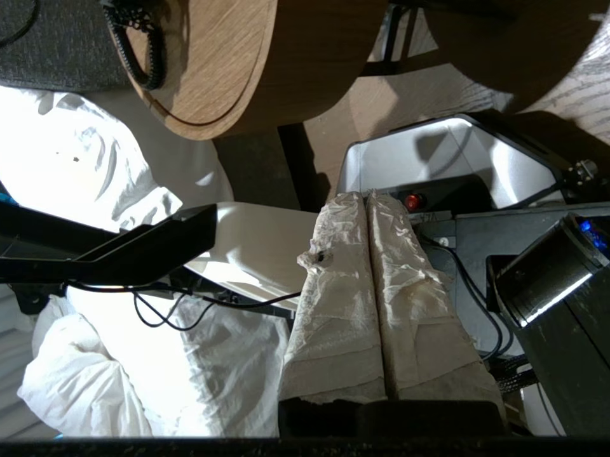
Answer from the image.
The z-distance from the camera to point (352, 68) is 47.8 centimetres.
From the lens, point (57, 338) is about 144.5 centimetres away.
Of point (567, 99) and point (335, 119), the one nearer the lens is point (567, 99).
